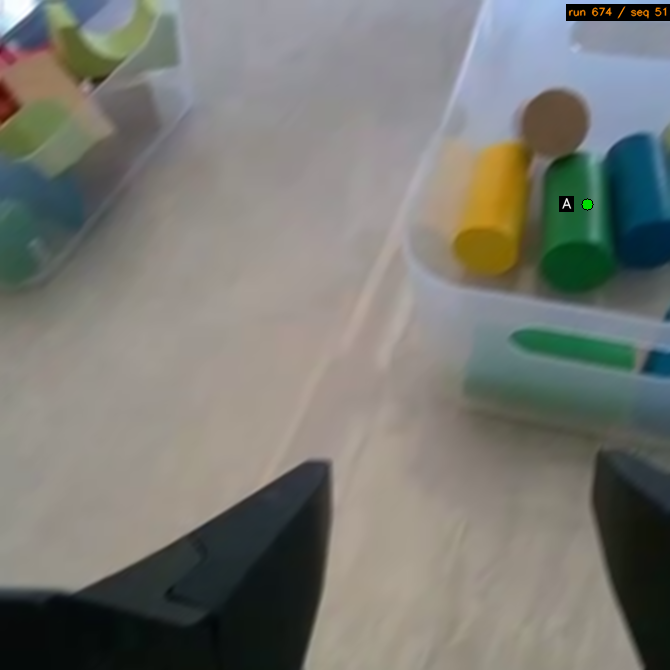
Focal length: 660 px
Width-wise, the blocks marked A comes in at 2.7 centimetres.
